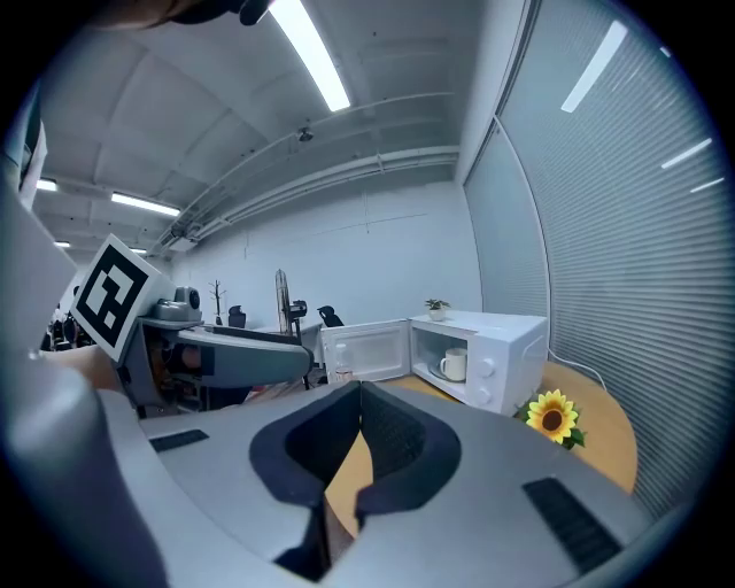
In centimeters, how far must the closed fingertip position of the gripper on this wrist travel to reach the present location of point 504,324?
51.2

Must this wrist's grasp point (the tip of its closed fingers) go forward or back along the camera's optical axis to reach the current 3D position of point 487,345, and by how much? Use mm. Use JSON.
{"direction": "forward", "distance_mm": 241}

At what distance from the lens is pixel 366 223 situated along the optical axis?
246.8 centimetres

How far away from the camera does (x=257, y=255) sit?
289.6cm

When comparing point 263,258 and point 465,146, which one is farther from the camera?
point 263,258

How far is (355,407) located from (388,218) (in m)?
2.622

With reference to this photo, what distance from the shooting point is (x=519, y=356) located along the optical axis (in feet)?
1.022

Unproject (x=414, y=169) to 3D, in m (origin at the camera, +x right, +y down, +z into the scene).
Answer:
(0.782, -1.995, 2.340)

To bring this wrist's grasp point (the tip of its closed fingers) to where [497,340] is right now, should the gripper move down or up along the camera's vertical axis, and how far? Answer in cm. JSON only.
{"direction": "down", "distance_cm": 4.7}

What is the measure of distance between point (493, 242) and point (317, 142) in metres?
2.693

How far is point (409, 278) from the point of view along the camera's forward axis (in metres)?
2.305

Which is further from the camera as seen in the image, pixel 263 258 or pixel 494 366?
pixel 263 258

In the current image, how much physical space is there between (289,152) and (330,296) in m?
2.391

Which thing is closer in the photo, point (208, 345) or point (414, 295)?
point (208, 345)

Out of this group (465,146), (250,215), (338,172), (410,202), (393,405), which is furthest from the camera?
(250,215)

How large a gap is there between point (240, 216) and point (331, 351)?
3.295 meters

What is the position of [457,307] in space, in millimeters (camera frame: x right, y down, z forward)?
(1226, 157, 2124)

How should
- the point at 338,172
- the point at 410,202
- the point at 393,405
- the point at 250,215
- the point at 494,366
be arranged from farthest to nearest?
the point at 250,215, the point at 410,202, the point at 338,172, the point at 494,366, the point at 393,405

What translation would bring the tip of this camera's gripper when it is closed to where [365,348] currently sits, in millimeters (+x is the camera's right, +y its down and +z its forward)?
(12, 160, 569)

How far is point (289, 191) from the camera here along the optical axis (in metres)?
2.263

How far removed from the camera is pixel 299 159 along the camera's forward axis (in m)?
2.330

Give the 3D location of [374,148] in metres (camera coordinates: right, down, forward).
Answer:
(0.157, -2.222, 2.167)

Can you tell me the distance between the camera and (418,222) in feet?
7.564

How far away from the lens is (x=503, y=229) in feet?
4.099

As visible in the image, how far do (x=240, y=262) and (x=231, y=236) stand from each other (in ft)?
2.523

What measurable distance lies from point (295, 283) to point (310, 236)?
2.625ft

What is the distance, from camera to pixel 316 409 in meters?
0.071
